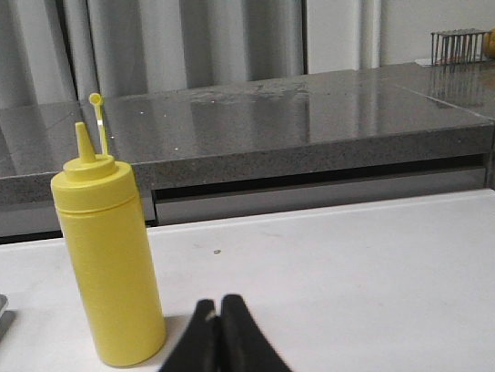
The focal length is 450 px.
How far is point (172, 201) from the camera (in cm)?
62.3
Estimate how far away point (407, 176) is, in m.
0.609
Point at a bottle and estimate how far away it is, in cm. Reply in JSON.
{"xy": [96, 200], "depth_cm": 31.4}
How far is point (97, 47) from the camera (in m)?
1.096
